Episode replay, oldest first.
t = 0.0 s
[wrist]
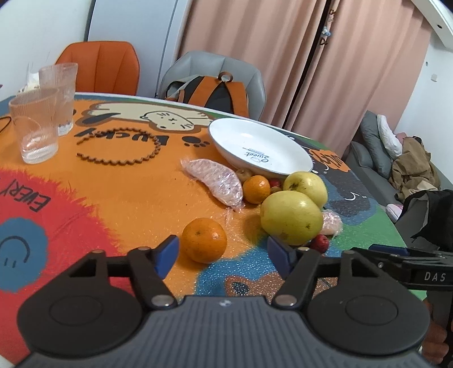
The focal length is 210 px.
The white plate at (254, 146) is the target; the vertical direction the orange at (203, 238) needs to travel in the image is up.
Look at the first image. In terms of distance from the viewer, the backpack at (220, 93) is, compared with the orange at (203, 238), farther.
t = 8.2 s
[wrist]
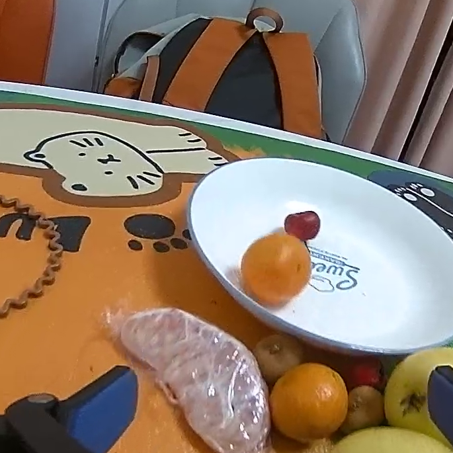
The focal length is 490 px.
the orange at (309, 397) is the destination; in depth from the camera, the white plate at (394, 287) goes closer
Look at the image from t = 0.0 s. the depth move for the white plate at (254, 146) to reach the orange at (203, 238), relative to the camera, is closer
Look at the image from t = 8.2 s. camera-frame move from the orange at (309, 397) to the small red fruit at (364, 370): 0.03 metres to the right, 0.00 metres up and 0.04 metres forward
